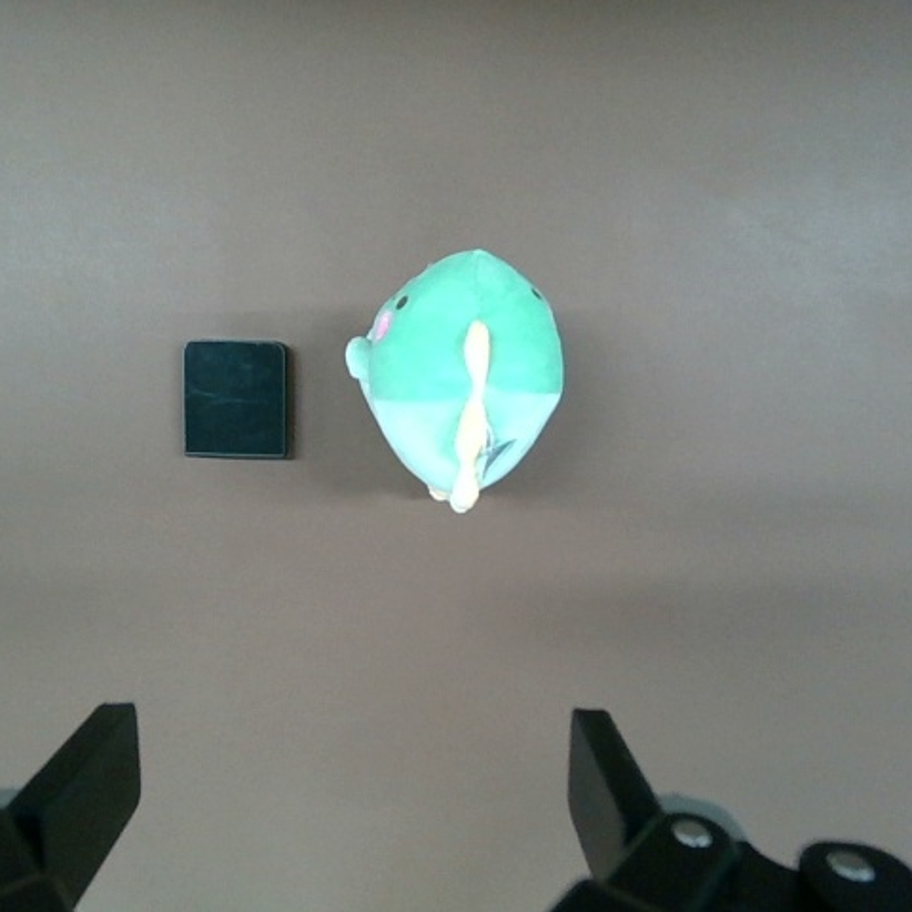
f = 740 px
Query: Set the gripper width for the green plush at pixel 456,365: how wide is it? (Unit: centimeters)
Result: ~10.9 centimeters
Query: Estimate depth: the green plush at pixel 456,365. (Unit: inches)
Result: ~14.0 inches
